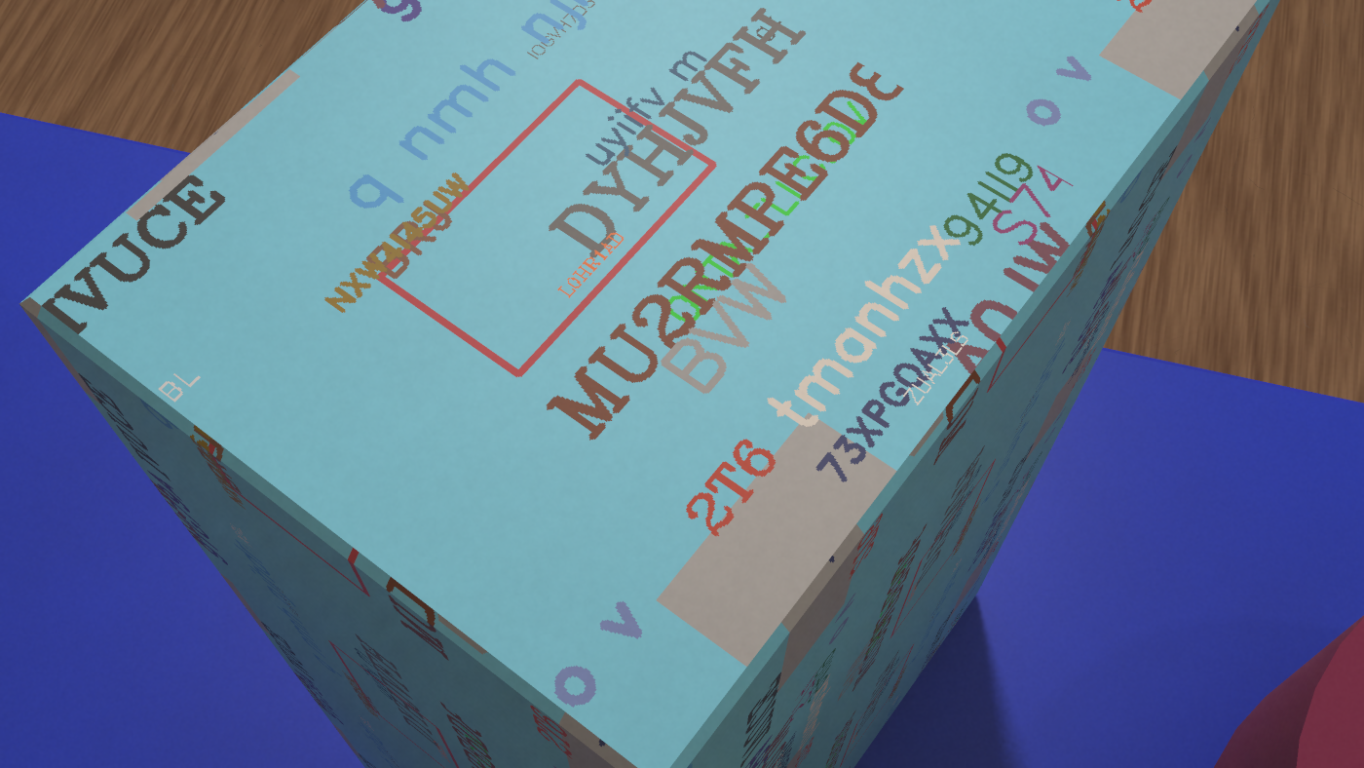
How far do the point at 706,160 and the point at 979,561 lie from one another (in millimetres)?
129

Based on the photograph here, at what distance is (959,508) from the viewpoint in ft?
0.519

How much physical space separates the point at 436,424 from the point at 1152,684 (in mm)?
200

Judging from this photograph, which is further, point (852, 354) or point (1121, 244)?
point (1121, 244)

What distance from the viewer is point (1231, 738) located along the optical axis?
0.268 m

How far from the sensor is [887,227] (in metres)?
0.121

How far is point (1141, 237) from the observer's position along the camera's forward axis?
158 mm

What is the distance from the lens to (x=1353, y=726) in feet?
0.729

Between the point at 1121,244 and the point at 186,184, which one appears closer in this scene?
the point at 186,184

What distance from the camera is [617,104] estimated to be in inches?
4.99

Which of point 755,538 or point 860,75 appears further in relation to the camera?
point 860,75

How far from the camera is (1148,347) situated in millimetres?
1121

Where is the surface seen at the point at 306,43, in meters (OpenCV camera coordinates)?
(-0.316, -0.287, 1.257)

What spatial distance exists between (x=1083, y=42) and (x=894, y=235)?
0.088 ft

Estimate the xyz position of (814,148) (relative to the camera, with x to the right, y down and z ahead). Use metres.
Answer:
(0.011, -0.020, 0.125)

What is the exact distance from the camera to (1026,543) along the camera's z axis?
287mm

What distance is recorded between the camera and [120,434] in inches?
5.39

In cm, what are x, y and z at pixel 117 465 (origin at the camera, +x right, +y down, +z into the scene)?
(-11.1, 1.6, 29.4)

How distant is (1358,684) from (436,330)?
0.558ft

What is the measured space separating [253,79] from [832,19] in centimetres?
118.7

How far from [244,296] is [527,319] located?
0.89 inches
